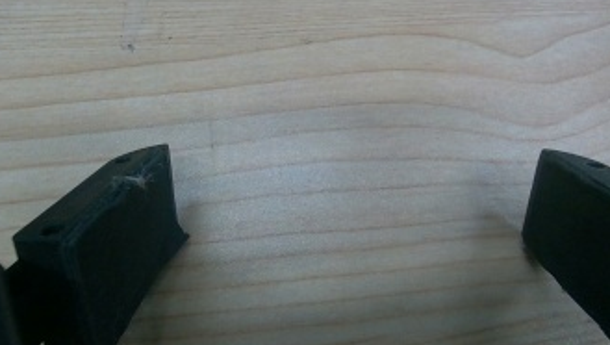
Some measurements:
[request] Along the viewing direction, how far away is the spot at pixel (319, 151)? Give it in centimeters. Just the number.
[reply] 11.0
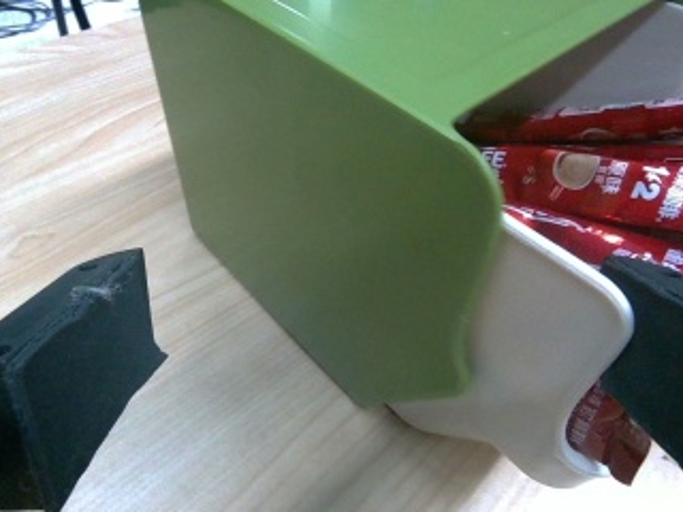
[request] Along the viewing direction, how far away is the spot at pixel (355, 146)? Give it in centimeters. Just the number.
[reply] 10.4
